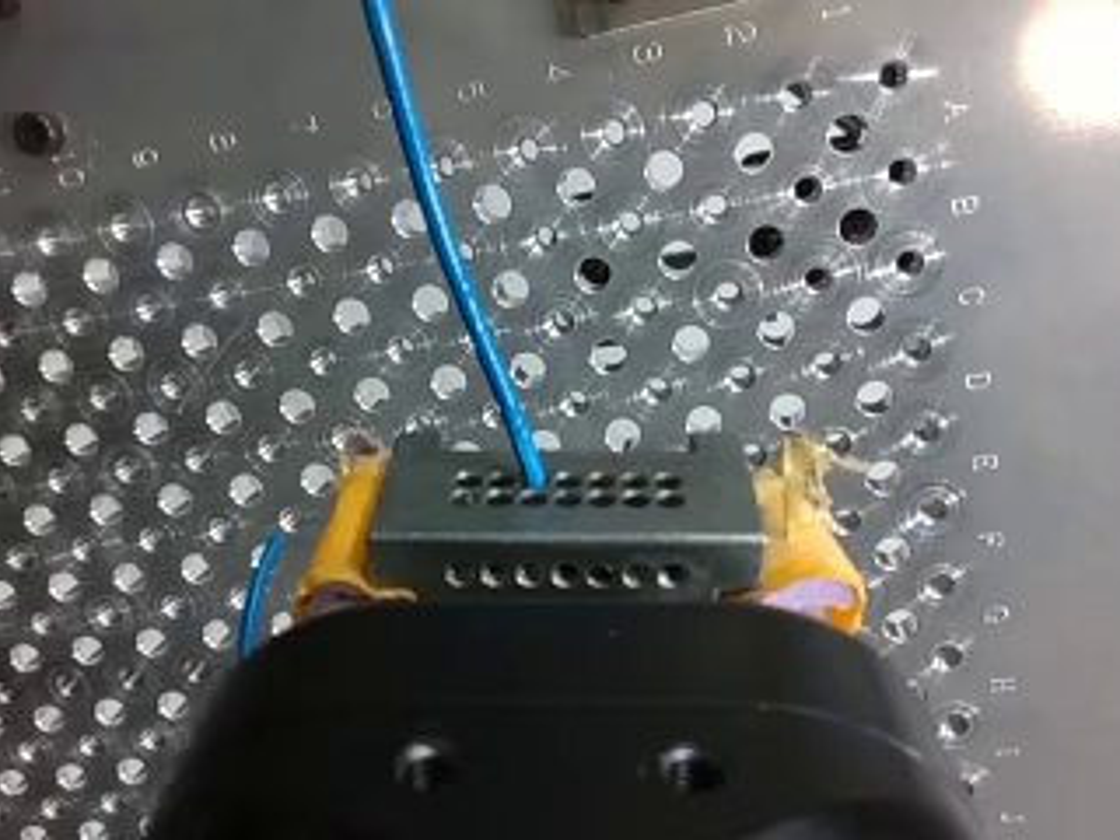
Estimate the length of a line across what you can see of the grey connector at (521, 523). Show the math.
Physical size ≈ 4.3 cm
Edge pixels: (372, 527), (760, 518)
Apparent size = √((760 - 372)² + (527 - 518)²) = 388 px
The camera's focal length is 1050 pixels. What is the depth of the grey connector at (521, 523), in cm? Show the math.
Depth = focal length × physical size / apparent size = 1050 × 4.3 / 388 = 11.6 cm
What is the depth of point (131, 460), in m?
0.28
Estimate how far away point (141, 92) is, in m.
0.25
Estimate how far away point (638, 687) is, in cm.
8.0
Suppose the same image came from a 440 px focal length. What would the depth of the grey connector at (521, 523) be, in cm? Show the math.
Depth = focal length × physical size / apparent size = 440 × 4.3 / 388 = 4.9 cm
